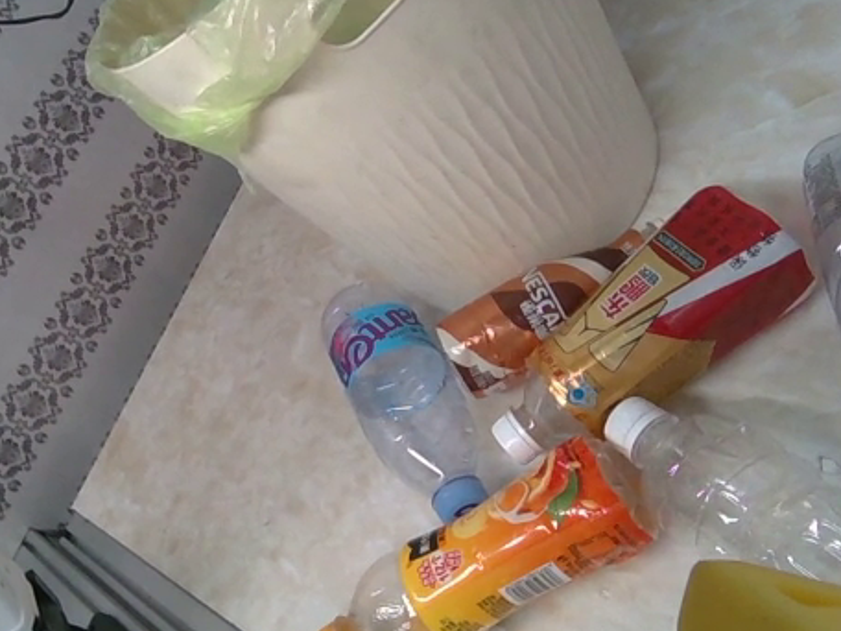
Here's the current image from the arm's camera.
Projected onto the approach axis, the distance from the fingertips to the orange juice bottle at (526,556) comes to 20.6 cm.
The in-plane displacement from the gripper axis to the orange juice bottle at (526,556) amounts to 10.3 cm right and 18.9 cm down.
